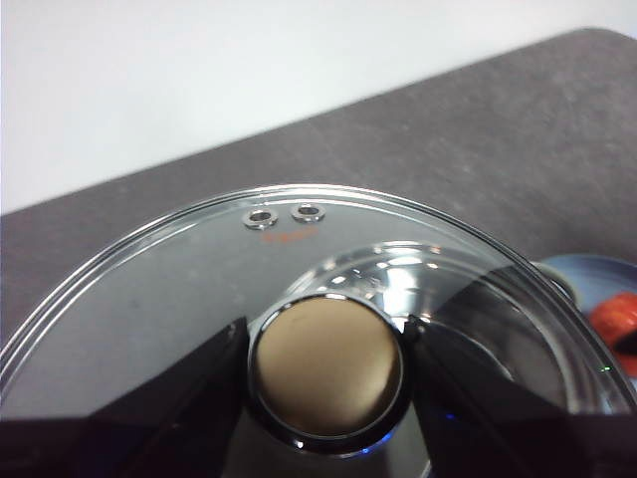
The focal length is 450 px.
Based on this photo, what's the distance between point <542, 237> and point <276, 163>? Measure in metres. Leave out the unit. Answer: 0.427
From where the camera is, is point <70, 347> the more distant one compared to point <241, 108>? Reply YES or NO. Answer: NO
Which would the camera see as farther away: point <276, 163> or point <468, 37>? Answer: point <468, 37>
What's the range from the camera to point <179, 99>? Measure in metres. Leave out the unit. Answer: 0.742
Compare point <176, 358> with point <542, 237>: which one is closer to the camera? Answer: point <176, 358>
